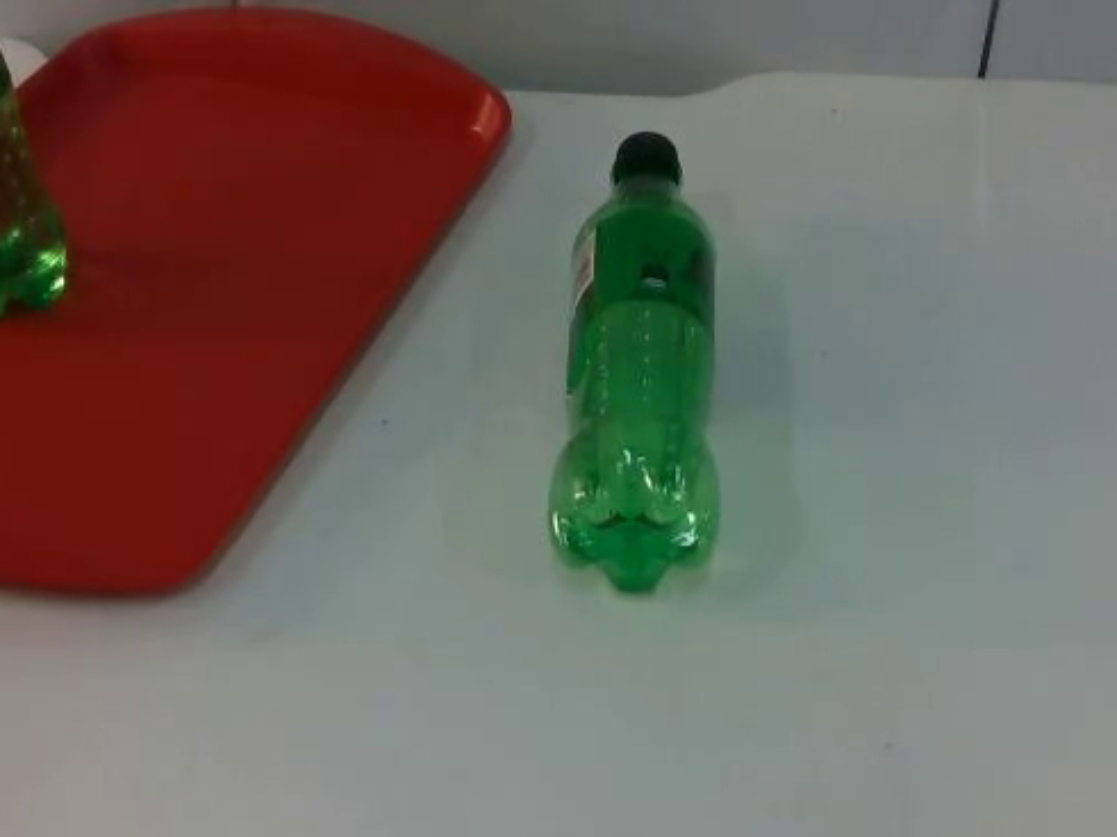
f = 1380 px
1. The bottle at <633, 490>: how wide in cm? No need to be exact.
roughly 5 centimeters
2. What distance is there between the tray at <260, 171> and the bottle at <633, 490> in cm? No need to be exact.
32 centimeters or so.
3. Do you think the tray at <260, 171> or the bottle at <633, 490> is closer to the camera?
The bottle is closest.
